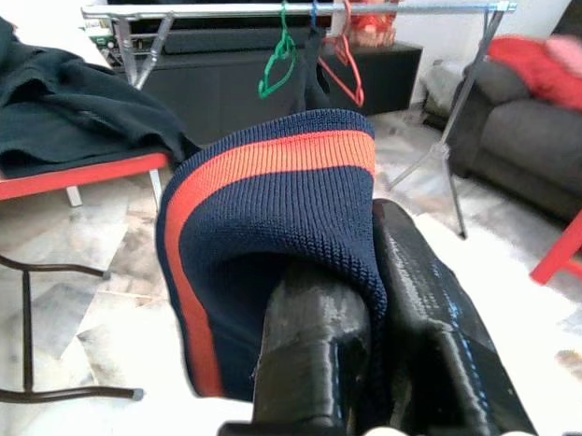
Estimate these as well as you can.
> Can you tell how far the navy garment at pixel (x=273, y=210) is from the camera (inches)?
2.6 in
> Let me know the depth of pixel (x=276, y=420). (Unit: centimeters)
6.3 cm
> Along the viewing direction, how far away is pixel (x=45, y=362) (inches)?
38.9 in
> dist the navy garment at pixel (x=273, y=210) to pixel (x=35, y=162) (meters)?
0.462 m
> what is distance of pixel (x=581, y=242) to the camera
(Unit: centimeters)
118.5 cm
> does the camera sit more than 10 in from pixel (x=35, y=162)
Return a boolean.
true
